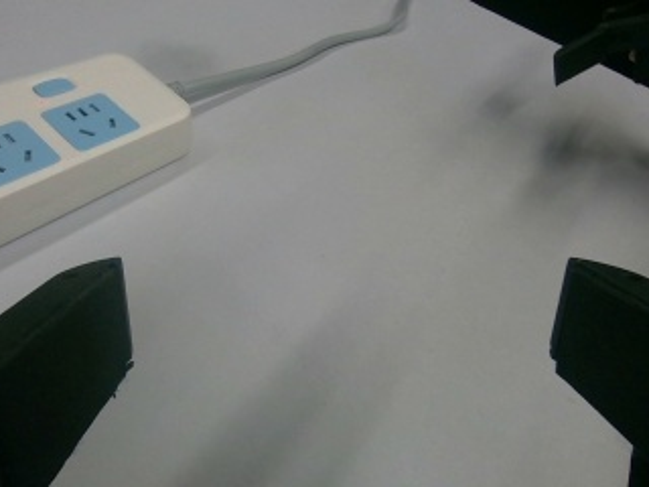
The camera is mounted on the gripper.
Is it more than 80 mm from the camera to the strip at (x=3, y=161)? yes
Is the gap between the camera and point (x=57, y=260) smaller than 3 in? no
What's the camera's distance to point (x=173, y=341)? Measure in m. ~0.186 m
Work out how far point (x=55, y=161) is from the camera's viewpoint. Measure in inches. ~7.4 in
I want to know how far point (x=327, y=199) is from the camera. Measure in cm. ~26.4 cm
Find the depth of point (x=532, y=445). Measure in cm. ~20.4 cm
